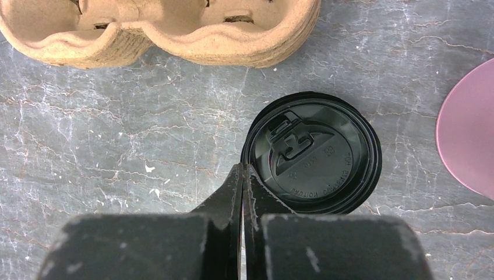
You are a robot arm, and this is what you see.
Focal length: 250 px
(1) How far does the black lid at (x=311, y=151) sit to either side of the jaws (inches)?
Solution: Right: 2 in
